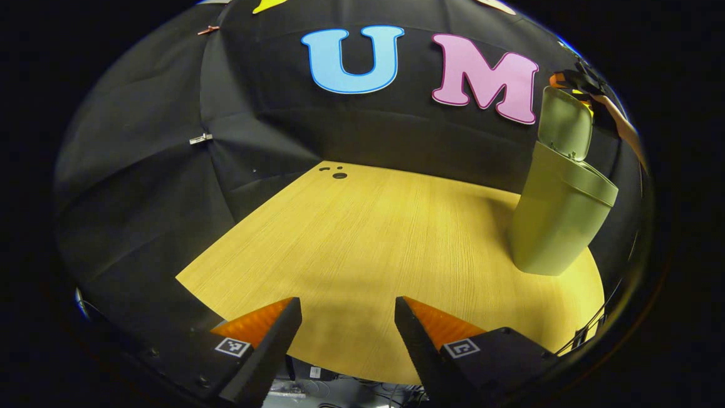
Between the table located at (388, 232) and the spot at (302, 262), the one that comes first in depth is the spot at (302, 262).
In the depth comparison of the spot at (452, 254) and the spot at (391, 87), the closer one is the spot at (452, 254).
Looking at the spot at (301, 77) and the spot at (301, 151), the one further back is the spot at (301, 151).
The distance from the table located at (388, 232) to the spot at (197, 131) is 79.6 centimetres.
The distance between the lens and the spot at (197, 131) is 52.6 centimetres.
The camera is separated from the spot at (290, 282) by 32.7 centimetres.
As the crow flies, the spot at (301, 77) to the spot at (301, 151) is 35.3 centimetres.
